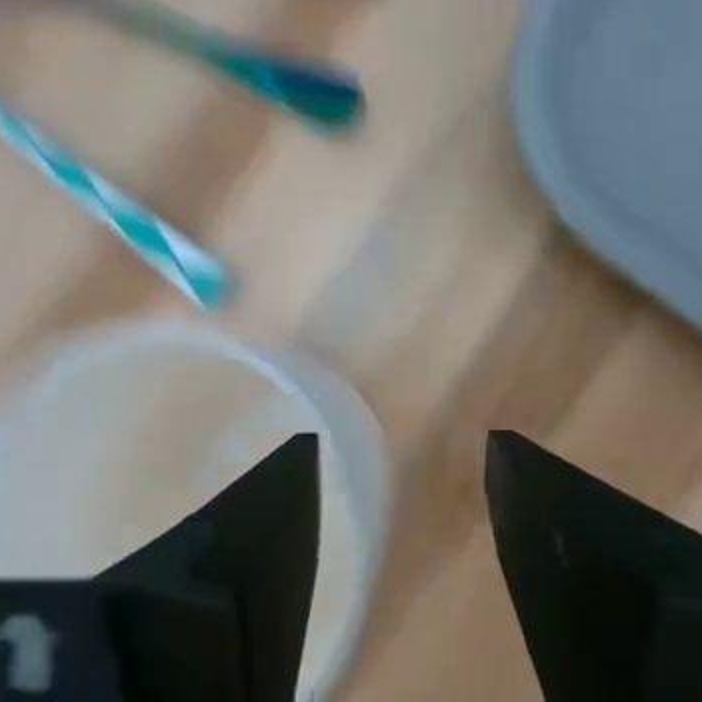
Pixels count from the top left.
End effector frame, image vertical: up or down toward the white cup at <149, 481>?

down

Tell me whether the jaws would still fall short of the white cup at <149, 481> once pushed 23 centimetres along their axis.

no

